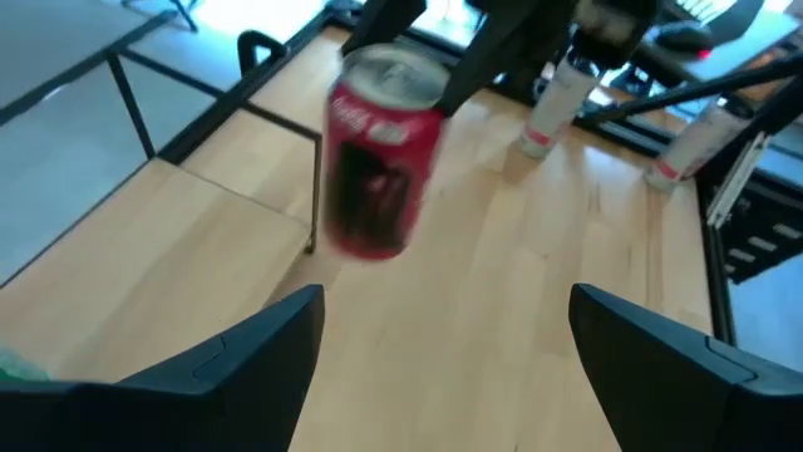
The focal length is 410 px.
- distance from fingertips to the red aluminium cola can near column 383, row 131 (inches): 4.3
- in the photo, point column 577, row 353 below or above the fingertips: below
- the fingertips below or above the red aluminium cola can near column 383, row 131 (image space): below
